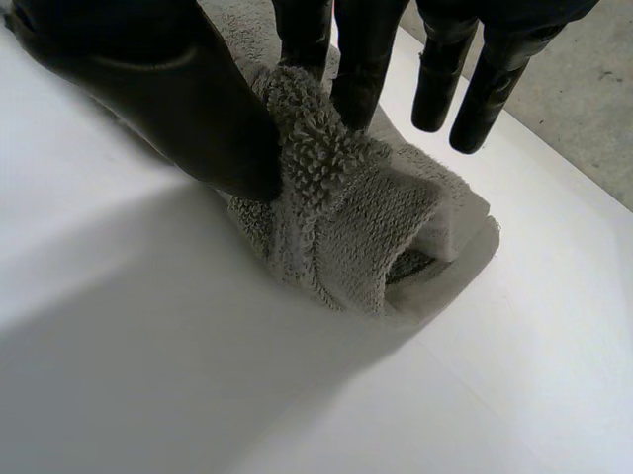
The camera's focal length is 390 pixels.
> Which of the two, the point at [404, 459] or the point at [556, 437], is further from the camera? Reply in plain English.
The point at [556, 437] is the farther one.
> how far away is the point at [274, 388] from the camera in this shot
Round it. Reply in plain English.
Roughly 17 cm from the viewpoint.
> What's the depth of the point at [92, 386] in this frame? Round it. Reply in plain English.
Looks like 15 cm.
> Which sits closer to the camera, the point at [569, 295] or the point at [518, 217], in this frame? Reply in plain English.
That would be the point at [569, 295].
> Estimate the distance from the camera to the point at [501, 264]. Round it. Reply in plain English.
About 30 cm.
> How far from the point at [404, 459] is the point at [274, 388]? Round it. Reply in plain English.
About 7 cm, straight-line.
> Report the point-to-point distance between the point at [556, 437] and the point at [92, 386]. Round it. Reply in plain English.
About 24 cm, straight-line.
